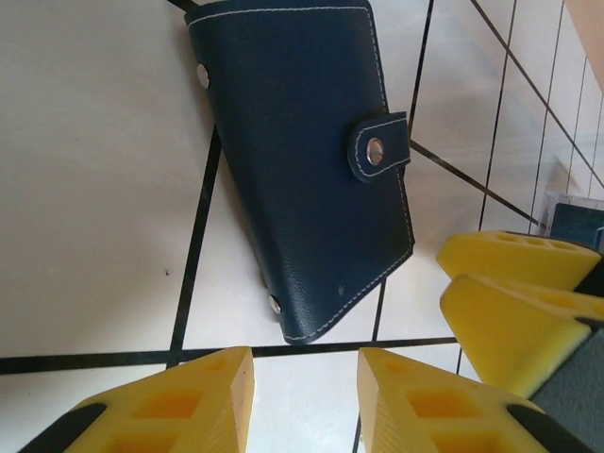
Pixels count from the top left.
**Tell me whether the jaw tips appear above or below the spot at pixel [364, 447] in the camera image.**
Above.

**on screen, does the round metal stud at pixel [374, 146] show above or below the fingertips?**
Above.

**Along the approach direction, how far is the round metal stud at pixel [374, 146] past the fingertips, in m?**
~0.064 m.

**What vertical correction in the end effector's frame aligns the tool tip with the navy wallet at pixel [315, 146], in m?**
0.042 m up.

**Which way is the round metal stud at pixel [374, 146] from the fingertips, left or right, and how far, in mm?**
25 mm right.

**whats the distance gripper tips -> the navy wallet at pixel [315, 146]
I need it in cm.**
~6.6 cm.

